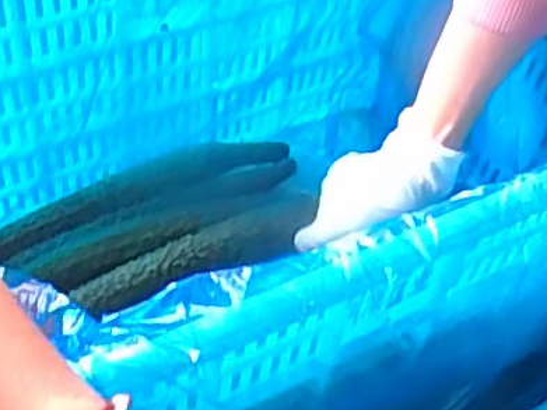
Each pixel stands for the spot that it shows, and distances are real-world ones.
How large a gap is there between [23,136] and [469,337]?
39.0cm

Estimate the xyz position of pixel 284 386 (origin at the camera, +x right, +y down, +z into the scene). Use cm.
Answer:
(0.6, 11.3, 52.8)

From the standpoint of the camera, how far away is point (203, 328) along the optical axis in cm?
41.4

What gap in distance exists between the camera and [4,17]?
2.018ft

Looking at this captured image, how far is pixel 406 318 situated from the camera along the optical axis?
0.55 metres

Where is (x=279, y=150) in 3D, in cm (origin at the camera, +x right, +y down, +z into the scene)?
(0.4, -5.2, 83.3)

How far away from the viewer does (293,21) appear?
2.517 ft

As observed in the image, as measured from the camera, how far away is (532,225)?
0.54 m

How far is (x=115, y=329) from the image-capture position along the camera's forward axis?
41.5 centimetres

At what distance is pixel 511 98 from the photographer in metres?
0.69

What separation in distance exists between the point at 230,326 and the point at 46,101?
1.142 feet

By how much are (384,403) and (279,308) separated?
0.20 meters

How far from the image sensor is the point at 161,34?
70.1cm

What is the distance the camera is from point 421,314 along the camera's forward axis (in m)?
0.56

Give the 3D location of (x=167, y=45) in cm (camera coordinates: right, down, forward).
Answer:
(-8.9, -13.1, 71.4)
